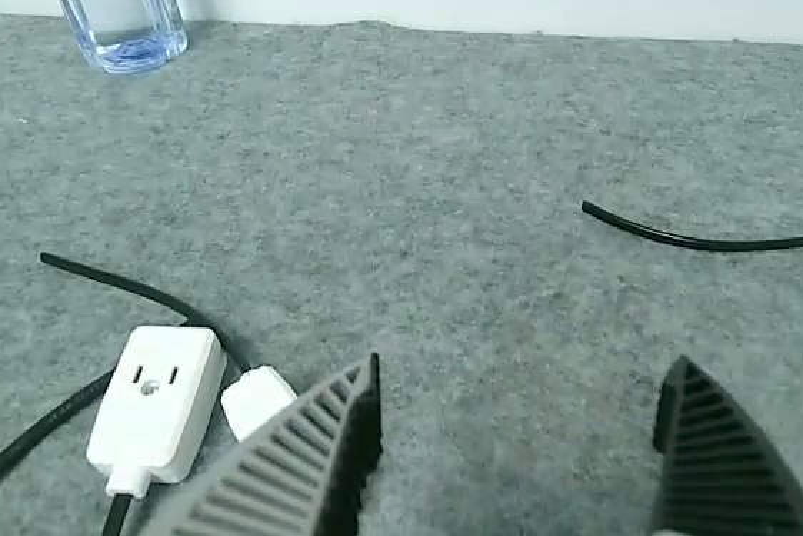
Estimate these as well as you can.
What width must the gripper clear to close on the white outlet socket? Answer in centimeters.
The white outlet socket is approximately 3.4 cm in width.
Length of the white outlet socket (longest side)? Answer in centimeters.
The physical length of the white outlet socket comes to roughly 5.7 cm.
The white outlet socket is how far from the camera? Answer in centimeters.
The white outlet socket is at a depth of 21.0 cm.
